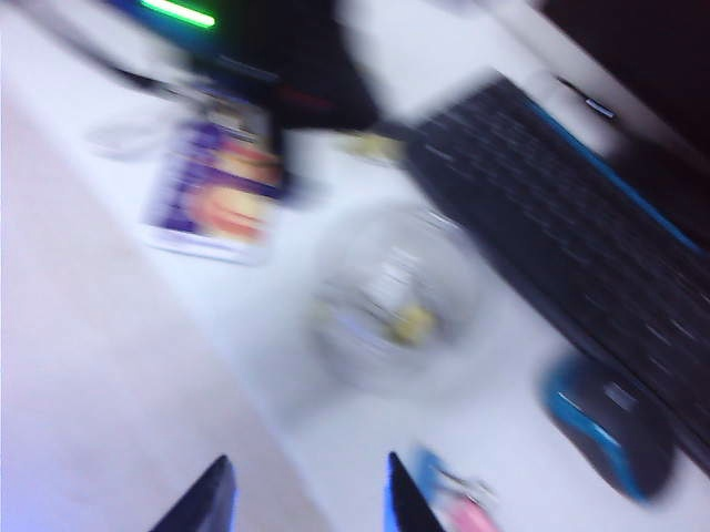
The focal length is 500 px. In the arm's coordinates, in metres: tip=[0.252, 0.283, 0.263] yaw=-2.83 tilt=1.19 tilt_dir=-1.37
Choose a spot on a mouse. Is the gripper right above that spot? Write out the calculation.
Mouse: pixel (607, 416)
Where the gripper would land: below the image
Error right in the image ≈ 0.197 m
Error up in the image ≈ 0.078 m
Image right, in the arm's axes = (cos(yaw), sin(yaw)) = (cos(-2.83), sin(-2.83)) = (-0.952, -0.307)
Image up, in the arm's axes = (-sin(yaw), cos(yaw)) = (0.307, -0.952)
Move = error right × image right + error up × image up = 0.197 × (-0.952, -0.307) + 0.078 × (0.307, -0.952) = (-0.164, -0.135) m
Target = tip + move = (0.252, 0.283) + (-0.164, -0.135) = (0.088, 0.148) m
Length of the move = √((-0.164)² + (-0.135)²) = 0.212 m
Lined up (within 0.02 m)? 0.212 ≥ 0.02, so no
